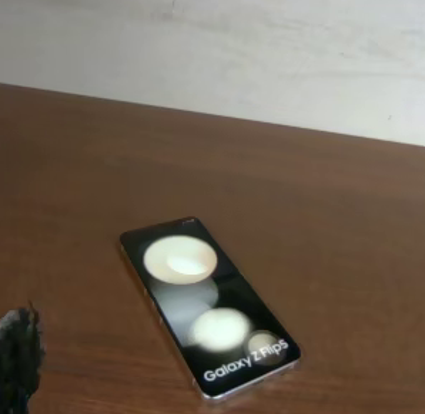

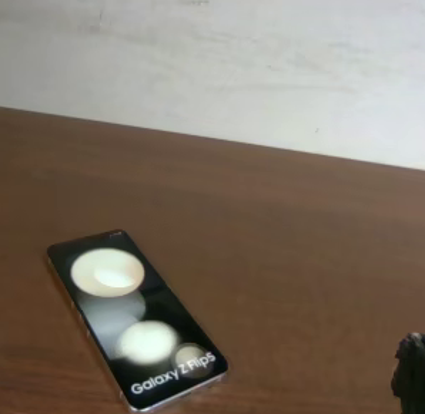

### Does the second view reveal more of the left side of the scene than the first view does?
no

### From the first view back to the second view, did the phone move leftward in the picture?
yes

